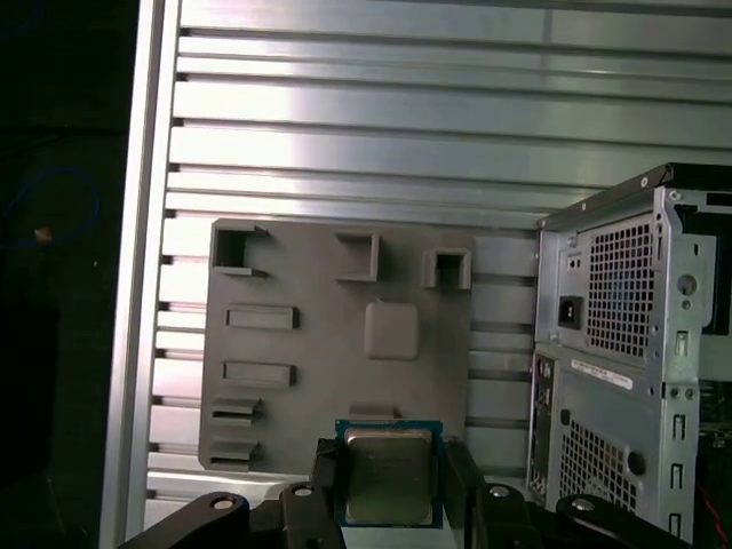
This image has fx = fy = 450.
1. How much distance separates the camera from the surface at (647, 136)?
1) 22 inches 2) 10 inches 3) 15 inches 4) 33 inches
3)
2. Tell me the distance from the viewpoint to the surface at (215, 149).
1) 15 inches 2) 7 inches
1)
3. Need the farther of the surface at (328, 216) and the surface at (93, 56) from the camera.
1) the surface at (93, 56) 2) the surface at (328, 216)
1)
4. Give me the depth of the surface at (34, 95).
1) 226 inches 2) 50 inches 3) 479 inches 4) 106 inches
2)
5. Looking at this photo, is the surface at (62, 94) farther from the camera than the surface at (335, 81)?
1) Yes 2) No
1)
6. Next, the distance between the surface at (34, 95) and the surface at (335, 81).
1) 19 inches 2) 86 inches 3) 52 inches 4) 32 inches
3)
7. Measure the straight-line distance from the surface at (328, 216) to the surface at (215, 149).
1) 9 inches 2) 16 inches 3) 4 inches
3)
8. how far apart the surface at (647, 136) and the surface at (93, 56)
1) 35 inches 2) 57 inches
2)
